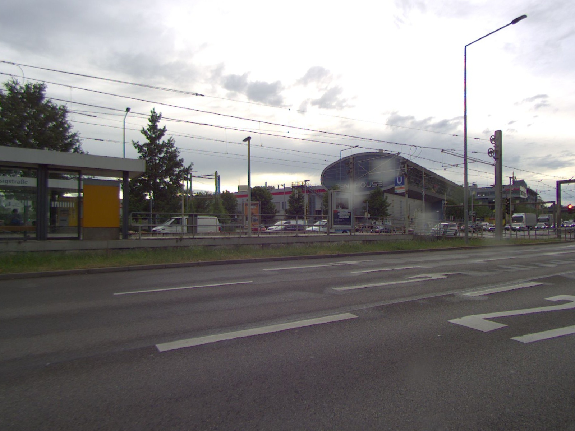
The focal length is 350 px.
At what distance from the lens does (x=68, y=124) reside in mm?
31635

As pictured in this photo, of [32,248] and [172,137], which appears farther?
[172,137]

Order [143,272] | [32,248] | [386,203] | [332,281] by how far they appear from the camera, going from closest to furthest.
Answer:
[332,281], [143,272], [32,248], [386,203]

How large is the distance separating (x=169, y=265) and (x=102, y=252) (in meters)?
2.57

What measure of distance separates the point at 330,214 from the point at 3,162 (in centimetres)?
1264

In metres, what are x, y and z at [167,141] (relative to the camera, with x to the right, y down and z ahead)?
(-12.41, -7.37, 36.66)

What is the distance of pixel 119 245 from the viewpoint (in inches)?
474

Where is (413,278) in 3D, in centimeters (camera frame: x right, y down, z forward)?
(306, 147, 862)

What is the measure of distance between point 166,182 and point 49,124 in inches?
432

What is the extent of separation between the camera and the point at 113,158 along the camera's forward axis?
11909 mm

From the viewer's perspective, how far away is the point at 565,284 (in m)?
8.01

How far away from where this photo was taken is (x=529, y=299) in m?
6.58

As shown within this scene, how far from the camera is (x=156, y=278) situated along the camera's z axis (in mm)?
8278

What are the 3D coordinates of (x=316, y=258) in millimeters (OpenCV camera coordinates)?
(1004, 1450, 12379)

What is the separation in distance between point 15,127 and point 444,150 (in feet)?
108

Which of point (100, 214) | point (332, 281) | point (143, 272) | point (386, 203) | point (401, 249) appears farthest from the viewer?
point (386, 203)

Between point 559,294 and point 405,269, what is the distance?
3.62 m

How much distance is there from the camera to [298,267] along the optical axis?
1011cm

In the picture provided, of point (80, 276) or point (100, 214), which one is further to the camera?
point (100, 214)

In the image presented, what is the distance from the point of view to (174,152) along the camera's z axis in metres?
36.5

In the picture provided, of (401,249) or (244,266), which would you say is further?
(401,249)

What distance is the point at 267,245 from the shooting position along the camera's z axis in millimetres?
14788

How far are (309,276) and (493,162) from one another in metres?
21.2
